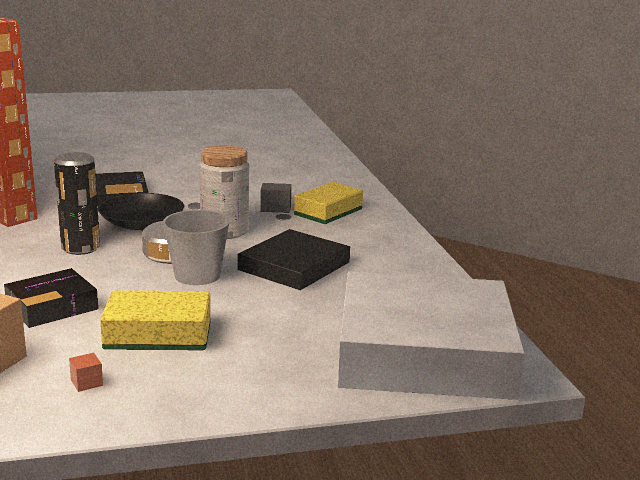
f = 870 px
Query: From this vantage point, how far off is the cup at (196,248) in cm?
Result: 109 centimeters
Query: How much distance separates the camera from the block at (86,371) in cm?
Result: 87 centimeters
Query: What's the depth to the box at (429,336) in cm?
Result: 89 centimeters
